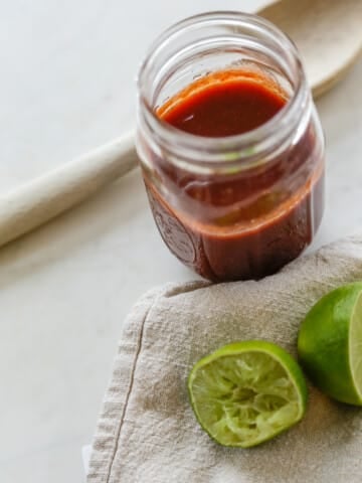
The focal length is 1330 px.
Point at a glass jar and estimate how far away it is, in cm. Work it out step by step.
Position in the image: (233, 171)
Edges: (211, 14), (249, 278)
Size in pixels = sqrt((249 - 211)^2 + (278 - 14)^2) = 267 px
True size: about 11.4 cm
Distance from the camera = focal length * true size / size in pixels = 1330 * 11.4 / 267 = 56.8 cm
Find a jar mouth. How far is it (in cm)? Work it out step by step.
Position in the image: (239, 140)
Edges: (139, 114), (304, 71)
Size in pixels = sqrt((304 - 139)^2 + (114 - 71)^2) = 171 px
True size: about 6.9 cm
Distance from the camera = focal length * true size / size in pixels = 1330 * 6.9 / 171 = 53.7 cm
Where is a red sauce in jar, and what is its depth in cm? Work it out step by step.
Position in the image: (244, 197)
Edges: (224, 72), (246, 278)
Size in pixels = sqrt((246 - 224)^2 + (278 - 72)^2) = 207 px
True size: about 9.0 cm
Distance from the camera = focal length * true size / size in pixels = 1330 * 9.0 / 207 = 57.8 cm
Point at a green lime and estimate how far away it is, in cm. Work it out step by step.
Position in the image: (247, 392)
Edges: (191, 400), (305, 384)
Size in pixels = sqrt((305 - 191)^2 + (400 - 384)^2) = 115 px
True size: about 5.0 cm
Distance from the camera = focal length * true size / size in pixels = 1330 * 5.0 / 115 = 57.8 cm
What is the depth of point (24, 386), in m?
0.634
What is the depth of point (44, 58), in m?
0.700
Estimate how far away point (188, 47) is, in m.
0.591
